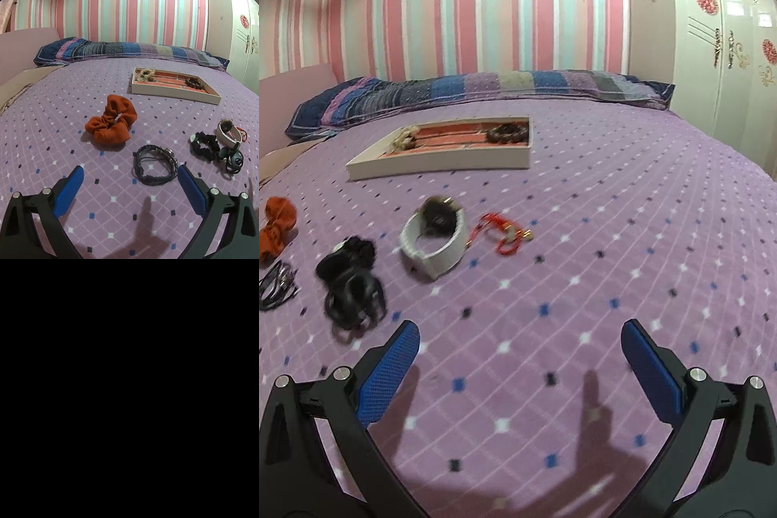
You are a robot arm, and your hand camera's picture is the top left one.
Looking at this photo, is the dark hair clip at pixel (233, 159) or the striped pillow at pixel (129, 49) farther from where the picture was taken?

The farther one is the striped pillow.

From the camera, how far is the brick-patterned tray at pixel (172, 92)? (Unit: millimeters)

Somewhere near 366 millimeters.

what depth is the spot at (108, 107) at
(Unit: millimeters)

Depth: 217 millimeters.

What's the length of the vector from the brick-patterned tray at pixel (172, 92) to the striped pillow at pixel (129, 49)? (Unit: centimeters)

Straight line: 88.0 centimeters.

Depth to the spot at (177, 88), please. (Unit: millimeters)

Looks like 355 millimeters.

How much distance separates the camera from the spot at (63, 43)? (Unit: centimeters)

Looks like 100.5 centimeters.

